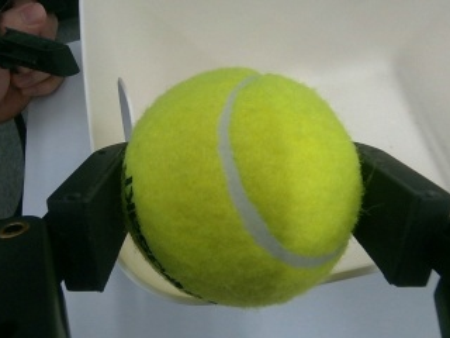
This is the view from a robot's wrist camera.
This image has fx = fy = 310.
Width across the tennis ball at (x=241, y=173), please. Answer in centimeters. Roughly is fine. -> ~6 cm
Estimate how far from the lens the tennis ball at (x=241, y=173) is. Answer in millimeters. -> ~66 mm
